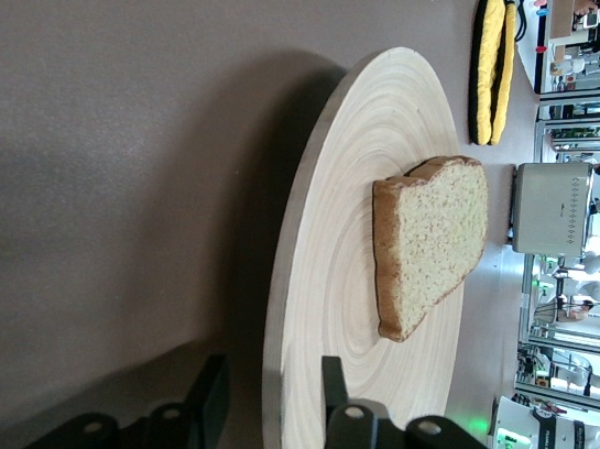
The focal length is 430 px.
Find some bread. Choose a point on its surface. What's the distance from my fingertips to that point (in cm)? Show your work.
Where the fingertips would meet: at (273, 396), depth ≈ 16.4 cm
Bread: at (431, 212), depth ≈ 30.8 cm
Forward = object depth − fingertip depth = 30.8 − 16.4 = 14.4 cm
Right of the fingertips ≈ 10.4 cm
Down from the fingertips ≈ -7.8 cm
Distance = √(forward² + right² + down²) = √(14.4² + 10.4² + (-7.8)²) = 19.4 cm
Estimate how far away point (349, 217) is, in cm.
25.2
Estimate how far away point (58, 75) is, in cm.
12.2
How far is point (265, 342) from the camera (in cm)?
14.9
